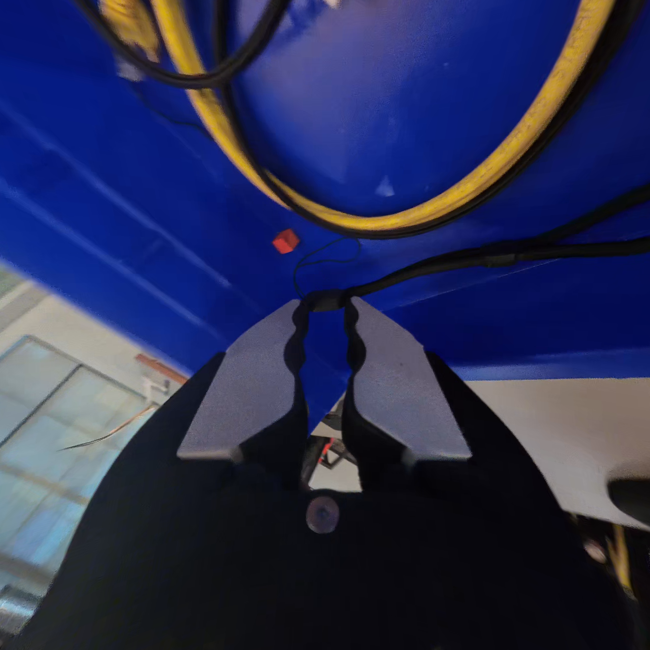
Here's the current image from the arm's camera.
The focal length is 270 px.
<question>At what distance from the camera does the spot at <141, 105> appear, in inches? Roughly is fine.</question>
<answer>6 inches</answer>
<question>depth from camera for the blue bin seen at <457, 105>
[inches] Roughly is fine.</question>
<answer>4 inches</answer>
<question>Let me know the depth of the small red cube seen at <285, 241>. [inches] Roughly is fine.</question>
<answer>7 inches</answer>
